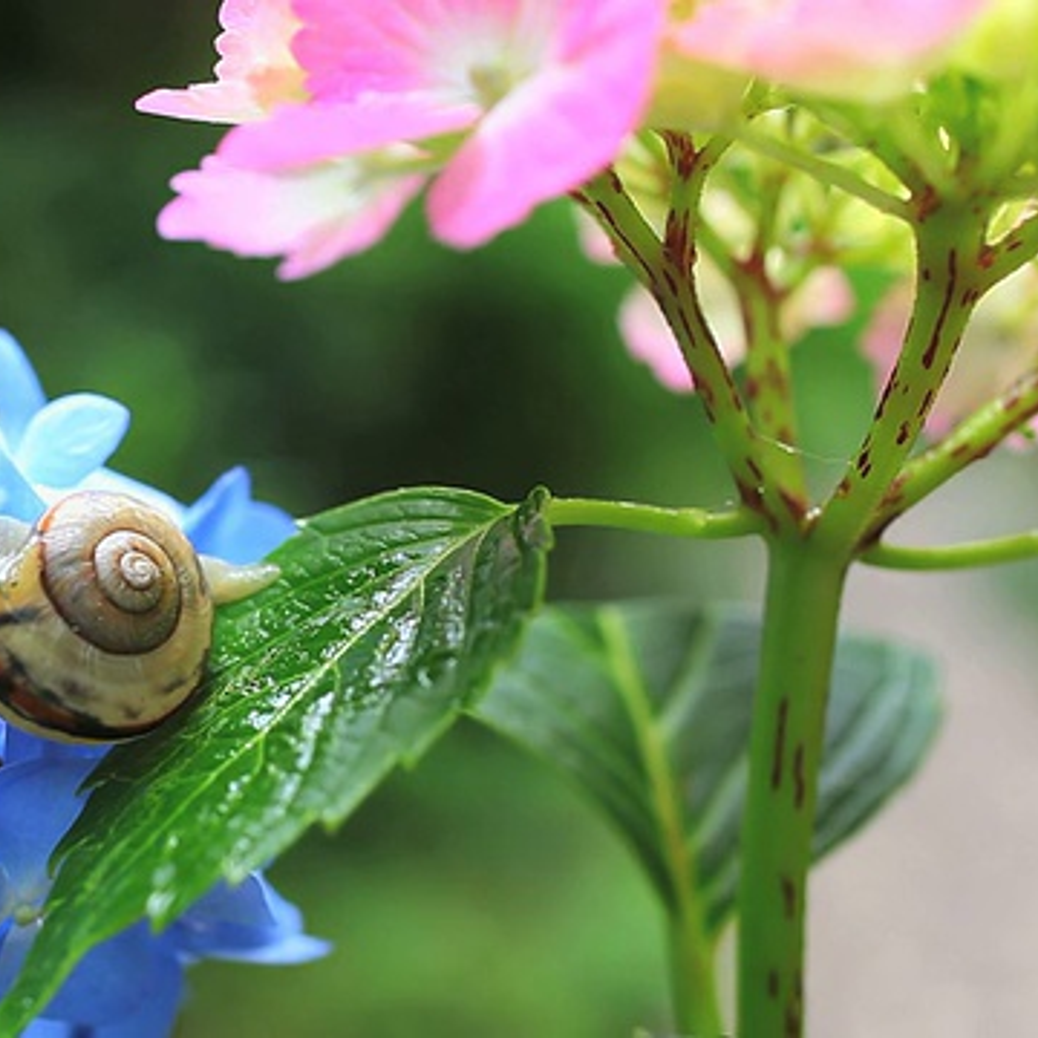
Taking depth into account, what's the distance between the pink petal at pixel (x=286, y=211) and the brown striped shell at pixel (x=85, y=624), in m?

It's about 0.037 meters.

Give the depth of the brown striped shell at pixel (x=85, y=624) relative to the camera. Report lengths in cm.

Its depth is about 22.2 centimeters.

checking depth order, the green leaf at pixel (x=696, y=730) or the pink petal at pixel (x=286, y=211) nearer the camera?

Closer: the pink petal

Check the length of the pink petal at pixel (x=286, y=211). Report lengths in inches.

Somewhere around 0.7 inches.

